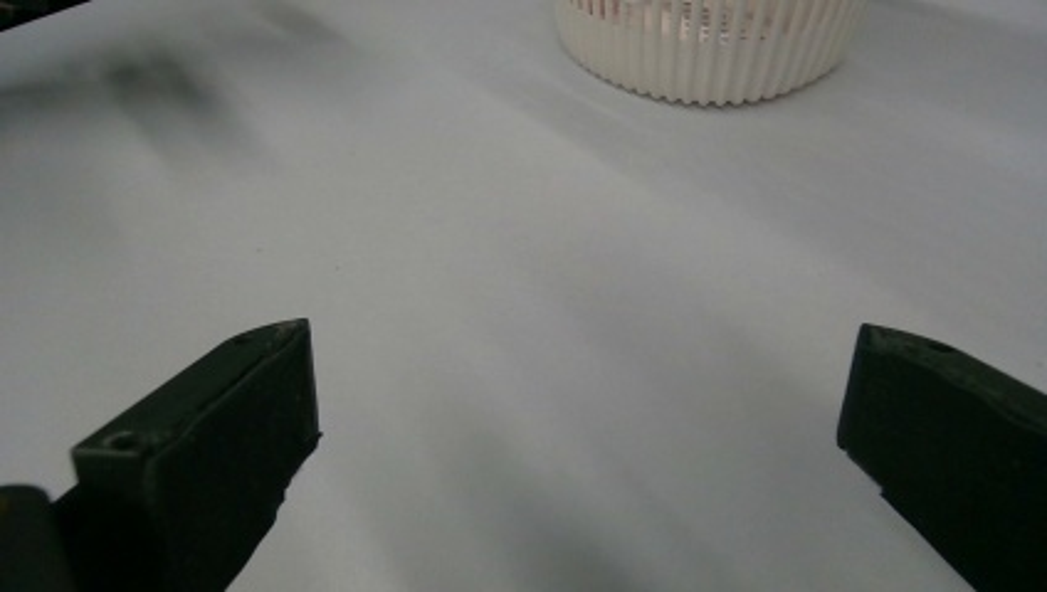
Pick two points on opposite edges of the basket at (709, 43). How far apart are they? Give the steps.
True size ≈ 12.5 cm
Edge pixels: (569, 53), (845, 53)
Size in the image = 845 − 569 = 276 px
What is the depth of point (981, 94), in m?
0.22
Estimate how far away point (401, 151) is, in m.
0.25
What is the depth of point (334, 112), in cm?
27.9
